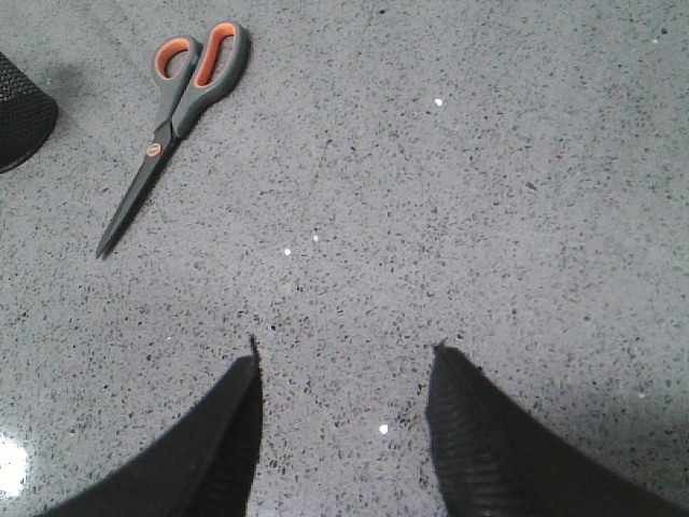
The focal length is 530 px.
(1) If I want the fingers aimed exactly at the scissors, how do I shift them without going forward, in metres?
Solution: left: 0.109 meters, up: 0.043 meters
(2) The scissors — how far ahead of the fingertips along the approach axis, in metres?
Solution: 0.294 meters
